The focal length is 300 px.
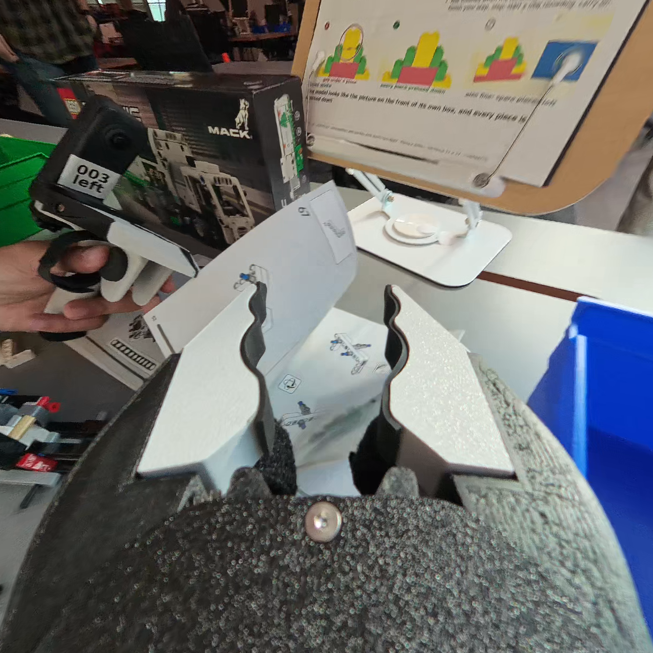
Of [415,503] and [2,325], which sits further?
[2,325]

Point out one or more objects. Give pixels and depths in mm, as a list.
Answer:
- open booklet (330,365): 280 mm

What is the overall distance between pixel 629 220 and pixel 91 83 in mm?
1479

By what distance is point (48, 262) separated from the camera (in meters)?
0.202

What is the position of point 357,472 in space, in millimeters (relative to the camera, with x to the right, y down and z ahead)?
(23, 105, 217)

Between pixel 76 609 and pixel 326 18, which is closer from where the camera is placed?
pixel 76 609

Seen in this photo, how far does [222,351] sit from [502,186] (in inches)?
10.35

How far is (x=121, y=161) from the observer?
265mm

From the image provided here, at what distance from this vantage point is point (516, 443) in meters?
0.066

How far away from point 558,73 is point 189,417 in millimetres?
311

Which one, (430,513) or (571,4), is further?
(571,4)

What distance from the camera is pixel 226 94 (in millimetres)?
254

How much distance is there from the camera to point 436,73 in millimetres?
256

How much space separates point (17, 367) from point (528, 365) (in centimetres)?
49.9

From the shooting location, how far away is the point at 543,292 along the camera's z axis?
33.4 centimetres

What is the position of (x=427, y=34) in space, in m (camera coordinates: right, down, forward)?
(0.089, -0.260, 0.255)

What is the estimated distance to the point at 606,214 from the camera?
5.885ft

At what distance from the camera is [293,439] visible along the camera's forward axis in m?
0.236
